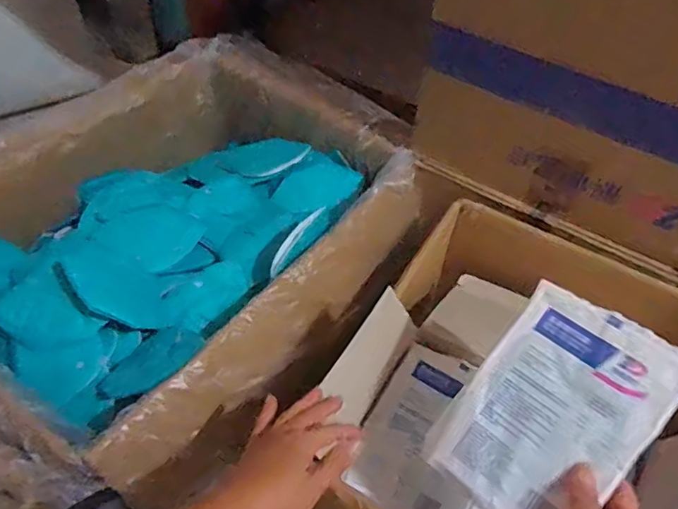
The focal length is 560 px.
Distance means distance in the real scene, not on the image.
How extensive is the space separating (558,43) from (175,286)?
528mm

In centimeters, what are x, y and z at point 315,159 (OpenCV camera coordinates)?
(-3.6, -14.6, 87.5)

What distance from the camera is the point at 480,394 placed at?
0.454m

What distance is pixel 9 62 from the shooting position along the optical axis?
1442 millimetres

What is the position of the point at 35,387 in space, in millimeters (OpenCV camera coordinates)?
(-339, 149, 630)

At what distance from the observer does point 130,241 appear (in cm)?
74.8

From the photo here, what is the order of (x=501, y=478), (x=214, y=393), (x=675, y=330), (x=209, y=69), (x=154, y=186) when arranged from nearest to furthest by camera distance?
(x=501, y=478) < (x=214, y=393) < (x=675, y=330) < (x=154, y=186) < (x=209, y=69)

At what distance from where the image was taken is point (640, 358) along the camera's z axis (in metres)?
0.416

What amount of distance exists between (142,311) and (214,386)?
5.83 inches

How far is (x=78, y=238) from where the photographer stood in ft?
2.400

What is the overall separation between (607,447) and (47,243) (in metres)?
0.675

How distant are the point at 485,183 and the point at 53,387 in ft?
1.951

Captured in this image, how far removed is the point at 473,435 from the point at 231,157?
61.4cm

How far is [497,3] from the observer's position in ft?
1.951

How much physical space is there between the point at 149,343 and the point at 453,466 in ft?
1.290

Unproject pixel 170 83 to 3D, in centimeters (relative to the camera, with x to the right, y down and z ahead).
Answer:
(-27.6, -28.0, 93.7)

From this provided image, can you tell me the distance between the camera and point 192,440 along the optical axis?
59.7 cm

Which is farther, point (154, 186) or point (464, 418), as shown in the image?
point (154, 186)

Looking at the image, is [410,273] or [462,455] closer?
[462,455]

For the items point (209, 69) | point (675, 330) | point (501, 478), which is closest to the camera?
point (501, 478)

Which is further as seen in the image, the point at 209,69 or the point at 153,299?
the point at 209,69

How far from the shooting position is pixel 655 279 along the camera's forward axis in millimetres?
710

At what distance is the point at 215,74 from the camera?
0.967 m
